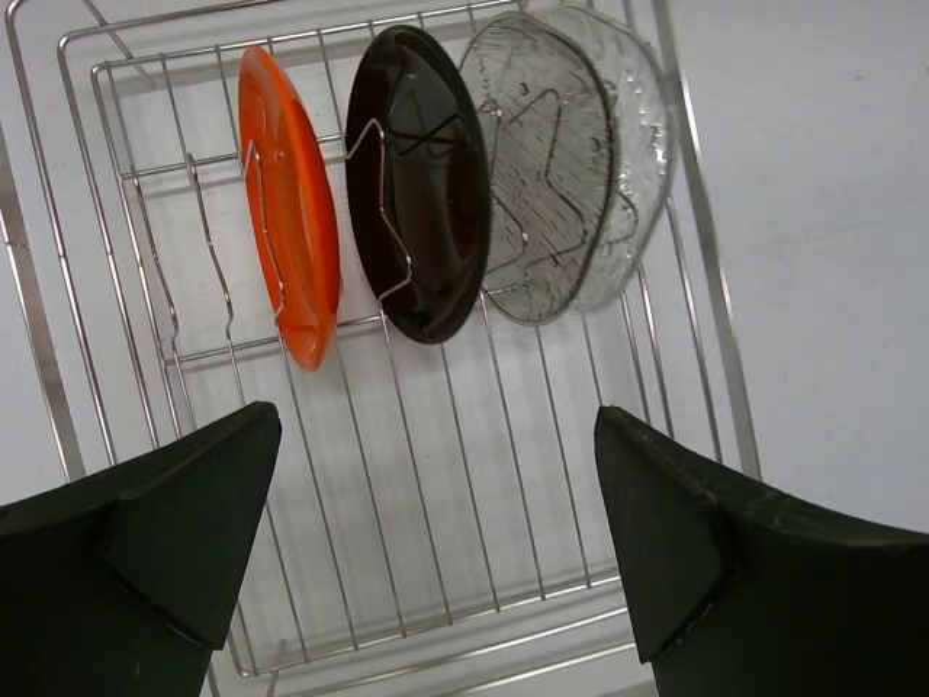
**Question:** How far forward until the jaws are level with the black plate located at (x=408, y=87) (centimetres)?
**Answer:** Still 17.1 centimetres.

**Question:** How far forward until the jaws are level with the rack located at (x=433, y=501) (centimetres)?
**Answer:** Still 7.7 centimetres.

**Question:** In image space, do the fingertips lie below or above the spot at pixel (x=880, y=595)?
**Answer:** In the image, the fingertips are above the spot at pixel (x=880, y=595).

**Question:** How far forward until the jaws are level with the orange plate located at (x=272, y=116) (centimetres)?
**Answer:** Still 14.3 centimetres.

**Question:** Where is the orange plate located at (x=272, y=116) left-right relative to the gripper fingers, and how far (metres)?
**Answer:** 0.071 metres to the left or so.

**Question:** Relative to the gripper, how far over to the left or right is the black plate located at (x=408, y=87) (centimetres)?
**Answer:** 1.6 centimetres to the left, approximately.

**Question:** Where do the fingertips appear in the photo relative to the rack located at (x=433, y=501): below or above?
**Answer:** The fingertips appear above the rack located at (x=433, y=501) in the photo.

